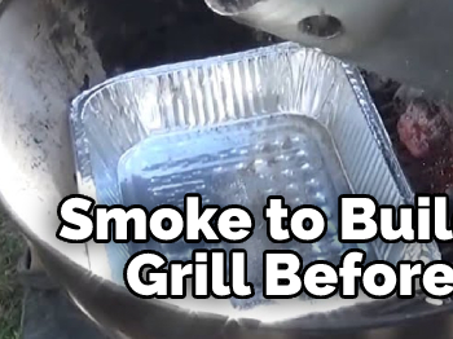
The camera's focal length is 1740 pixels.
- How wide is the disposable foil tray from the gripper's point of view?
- 0.8 feet
